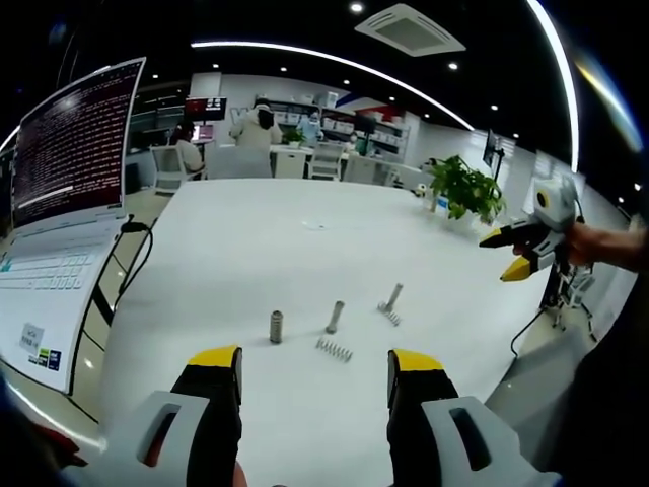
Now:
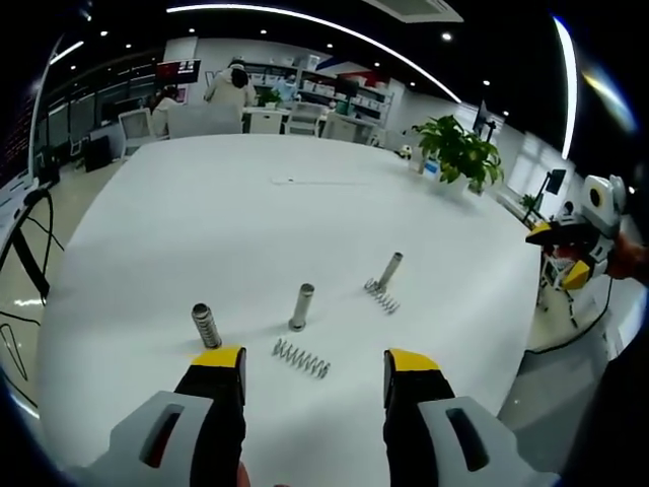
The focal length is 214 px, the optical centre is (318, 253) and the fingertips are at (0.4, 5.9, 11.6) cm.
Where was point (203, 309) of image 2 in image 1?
[278, 314]
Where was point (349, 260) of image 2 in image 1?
[367, 288]
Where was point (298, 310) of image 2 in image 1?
[333, 320]
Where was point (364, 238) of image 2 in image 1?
[379, 272]
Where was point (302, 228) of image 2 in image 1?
[333, 265]
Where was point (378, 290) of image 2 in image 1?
[387, 310]
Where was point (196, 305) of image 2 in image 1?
[273, 312]
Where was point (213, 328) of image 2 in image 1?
[280, 327]
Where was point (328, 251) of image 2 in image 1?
[352, 281]
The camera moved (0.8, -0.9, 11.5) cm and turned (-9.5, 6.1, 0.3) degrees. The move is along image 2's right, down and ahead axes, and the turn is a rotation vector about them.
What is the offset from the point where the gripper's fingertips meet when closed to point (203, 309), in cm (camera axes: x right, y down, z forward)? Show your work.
In image 1: (278, 314)
Lens distortion: too large to triangulate
Estimated depth ≈ 13.3 cm
Right of the camera ≈ -8.2 cm
Down from the camera ≈ 4.0 cm
Offset = (right, down, depth) − fingertips = (-8.2, 4.0, 13.3) − (0.4, 5.9, 11.6) = (-8.6, -1.9, 1.7) cm
Between the fingers? no
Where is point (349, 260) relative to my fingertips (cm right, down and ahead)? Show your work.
In image 1: (367, 288)
Lens distortion: small
With the camera's turn undone = (367, 288) rotated by (9.5, -6.1, -0.3) degrees = (343, 252)
Shift in y = 252 − 260 = -8 px, too small to triangulate
Estimated depth ≈ 30.2 cm
Right of the camera = (x − centre x) × depth ÷ focal length = (349 − 318) × 30.2 ÷ 214 = 4.4 cm
Down from the camera = (y − centre y) × depth ÷ focal length = (260 − 253) × 30.2 ÷ 214 = 1.0 cm
Offset = (right, down, depth) − fingertips = (4.4, 1.0, 30.2) − (0.4, 5.9, 11.6) = (4.0, -4.9, 18.6) cm
Between the fingers? no
